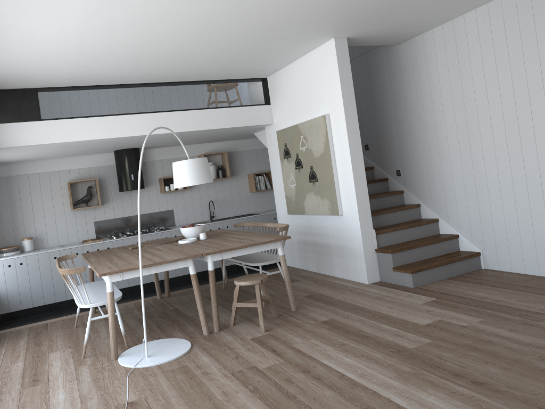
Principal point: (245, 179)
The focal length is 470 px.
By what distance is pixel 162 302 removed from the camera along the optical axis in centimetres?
590

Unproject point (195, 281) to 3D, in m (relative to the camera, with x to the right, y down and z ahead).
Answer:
(-0.46, 0.95, 4.35)

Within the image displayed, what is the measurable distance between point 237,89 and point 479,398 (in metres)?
5.19

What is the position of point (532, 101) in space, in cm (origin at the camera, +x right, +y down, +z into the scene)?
(280, -76, 459)

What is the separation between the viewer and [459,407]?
2.51 m

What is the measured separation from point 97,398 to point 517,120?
4.57 m

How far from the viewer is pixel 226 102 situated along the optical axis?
22.3ft

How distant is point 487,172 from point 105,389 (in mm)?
4358

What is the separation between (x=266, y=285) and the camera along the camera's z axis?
19.7 feet

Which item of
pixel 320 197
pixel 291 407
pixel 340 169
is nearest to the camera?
pixel 291 407

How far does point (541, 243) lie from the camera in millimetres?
4687

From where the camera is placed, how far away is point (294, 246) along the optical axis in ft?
22.6

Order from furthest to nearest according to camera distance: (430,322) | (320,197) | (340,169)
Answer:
(320,197)
(340,169)
(430,322)

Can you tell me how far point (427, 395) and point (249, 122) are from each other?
187 inches

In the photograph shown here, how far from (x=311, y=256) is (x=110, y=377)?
3472 millimetres

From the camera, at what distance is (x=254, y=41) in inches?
201

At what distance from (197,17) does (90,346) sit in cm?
322

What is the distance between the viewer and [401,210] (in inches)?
235

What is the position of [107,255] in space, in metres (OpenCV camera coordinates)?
(-1.52, 0.85, 5.21)

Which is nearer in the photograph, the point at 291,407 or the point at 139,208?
the point at 291,407

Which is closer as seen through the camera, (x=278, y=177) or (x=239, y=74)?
(x=239, y=74)

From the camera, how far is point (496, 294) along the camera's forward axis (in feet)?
14.2

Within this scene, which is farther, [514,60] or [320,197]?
[320,197]
